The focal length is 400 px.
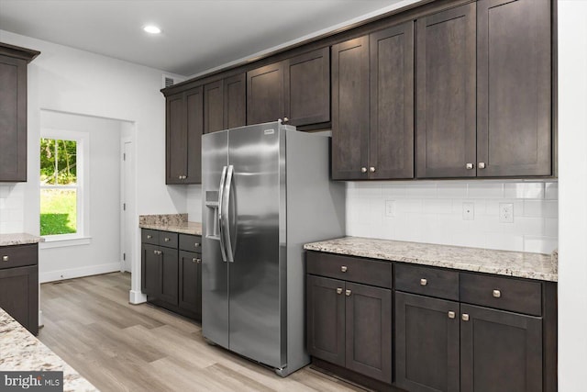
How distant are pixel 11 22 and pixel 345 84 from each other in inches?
117

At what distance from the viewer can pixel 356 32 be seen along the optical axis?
9.69 ft

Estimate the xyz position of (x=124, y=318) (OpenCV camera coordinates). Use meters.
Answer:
(-1.75, 1.26, 4.08)

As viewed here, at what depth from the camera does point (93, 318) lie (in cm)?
405

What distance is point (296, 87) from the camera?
3.34 metres

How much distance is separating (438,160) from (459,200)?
1.47ft

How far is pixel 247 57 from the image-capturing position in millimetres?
4398

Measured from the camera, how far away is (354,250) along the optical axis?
267 cm

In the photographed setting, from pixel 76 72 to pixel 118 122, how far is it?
2257 mm

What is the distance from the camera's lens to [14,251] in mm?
3279

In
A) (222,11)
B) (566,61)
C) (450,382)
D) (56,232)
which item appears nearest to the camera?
(566,61)

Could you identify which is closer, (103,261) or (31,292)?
(31,292)

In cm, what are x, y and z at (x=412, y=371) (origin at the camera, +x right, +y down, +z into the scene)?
(72, 106, 240)

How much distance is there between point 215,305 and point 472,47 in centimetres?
267

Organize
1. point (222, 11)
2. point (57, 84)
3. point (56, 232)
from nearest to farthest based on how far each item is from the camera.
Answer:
1. point (222, 11)
2. point (57, 84)
3. point (56, 232)

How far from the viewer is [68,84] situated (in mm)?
4043

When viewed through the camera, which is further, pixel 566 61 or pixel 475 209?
pixel 475 209

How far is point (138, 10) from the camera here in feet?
10.6

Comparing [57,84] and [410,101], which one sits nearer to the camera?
[410,101]

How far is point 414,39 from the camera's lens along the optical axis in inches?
105

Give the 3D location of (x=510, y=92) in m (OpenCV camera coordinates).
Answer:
(1.25, -0.60, 2.27)

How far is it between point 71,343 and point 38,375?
3.06 metres

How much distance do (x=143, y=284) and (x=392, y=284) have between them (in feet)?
10.6
